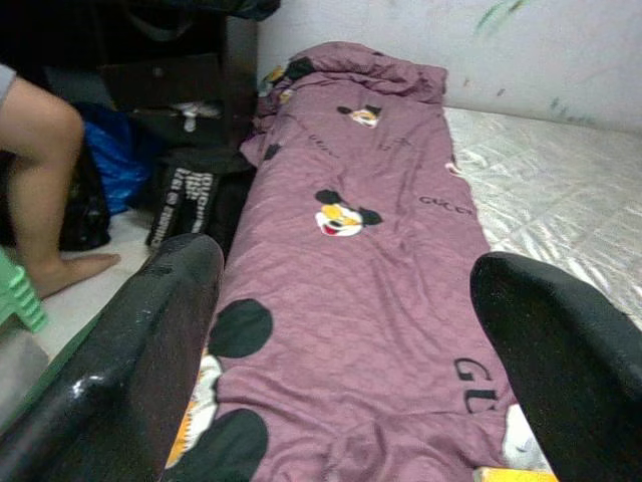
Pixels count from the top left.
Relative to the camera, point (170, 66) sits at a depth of 92.6 cm.
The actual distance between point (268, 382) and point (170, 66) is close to 79.0 cm.
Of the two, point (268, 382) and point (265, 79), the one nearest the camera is point (268, 382).
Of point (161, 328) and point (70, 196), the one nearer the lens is point (161, 328).
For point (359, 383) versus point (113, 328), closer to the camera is point (113, 328).
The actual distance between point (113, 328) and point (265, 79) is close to 130.5 cm.
